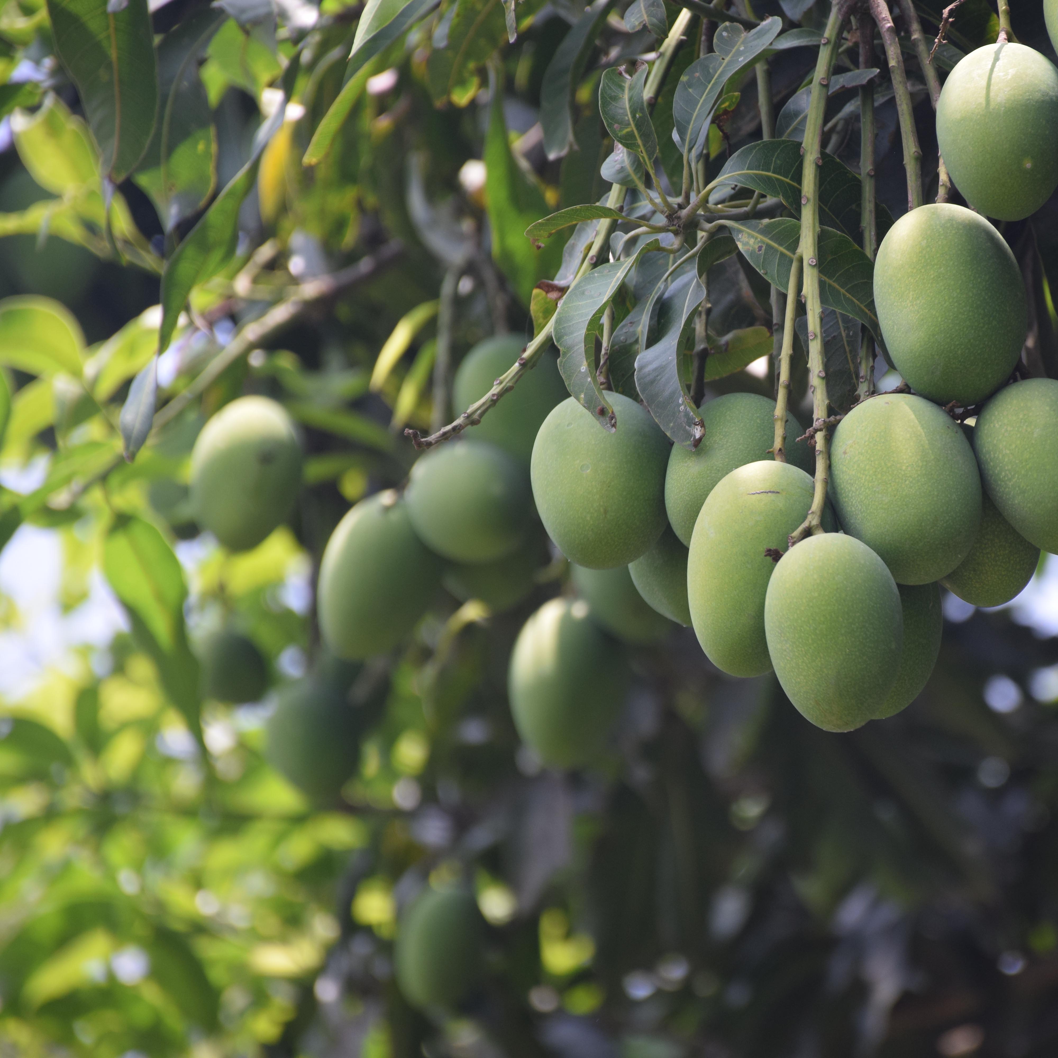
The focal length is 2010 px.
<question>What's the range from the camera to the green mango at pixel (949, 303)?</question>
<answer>34.3 inches.</answer>
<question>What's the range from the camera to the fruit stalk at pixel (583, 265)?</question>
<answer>37.7 inches.</answer>
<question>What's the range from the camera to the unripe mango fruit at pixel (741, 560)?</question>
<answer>33.8 inches.</answer>
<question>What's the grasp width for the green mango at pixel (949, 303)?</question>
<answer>2.6 inches.</answer>
